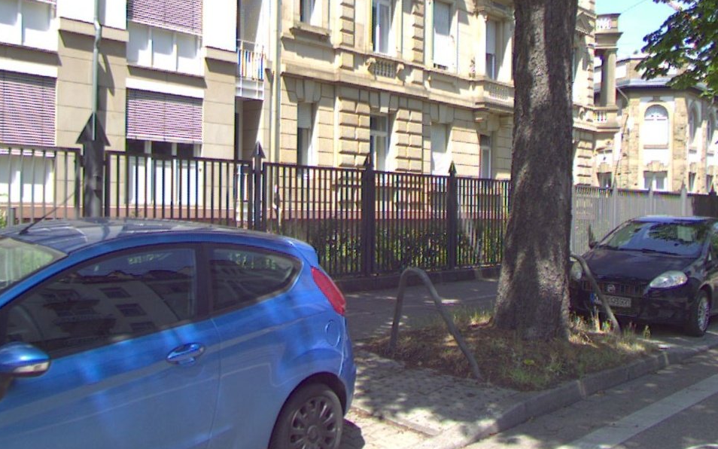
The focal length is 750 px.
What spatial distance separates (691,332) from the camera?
10.1 m

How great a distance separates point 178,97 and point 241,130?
2683mm

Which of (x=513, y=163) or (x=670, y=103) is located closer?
(x=513, y=163)

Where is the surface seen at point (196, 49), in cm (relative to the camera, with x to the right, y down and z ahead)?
(-381, -395, 1711)

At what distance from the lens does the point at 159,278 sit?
4.00 meters

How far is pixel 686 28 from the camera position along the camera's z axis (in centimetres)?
1608

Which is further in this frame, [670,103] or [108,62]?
[670,103]

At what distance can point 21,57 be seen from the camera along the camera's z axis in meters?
13.6

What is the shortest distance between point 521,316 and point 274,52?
12.6 metres

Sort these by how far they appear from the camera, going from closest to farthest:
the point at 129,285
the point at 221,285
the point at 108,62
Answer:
1. the point at 129,285
2. the point at 221,285
3. the point at 108,62

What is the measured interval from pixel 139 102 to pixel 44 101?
7.33ft

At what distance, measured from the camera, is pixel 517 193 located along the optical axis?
7951 millimetres

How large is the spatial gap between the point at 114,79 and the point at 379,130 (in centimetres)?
918

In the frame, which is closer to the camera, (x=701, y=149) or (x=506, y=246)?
(x=506, y=246)

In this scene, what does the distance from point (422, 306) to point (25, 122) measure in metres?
8.55

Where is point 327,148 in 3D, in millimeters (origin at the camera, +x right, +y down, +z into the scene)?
(-893, -2017, 20564)

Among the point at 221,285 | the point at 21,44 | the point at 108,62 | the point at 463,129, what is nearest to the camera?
the point at 221,285

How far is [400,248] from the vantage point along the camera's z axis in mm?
13946

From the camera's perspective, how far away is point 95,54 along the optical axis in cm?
1483

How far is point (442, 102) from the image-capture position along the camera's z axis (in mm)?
24631

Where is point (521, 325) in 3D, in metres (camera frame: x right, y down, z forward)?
(1.61, 0.98, 7.86)

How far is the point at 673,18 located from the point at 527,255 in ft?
30.4

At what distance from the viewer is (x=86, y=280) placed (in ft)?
15.5
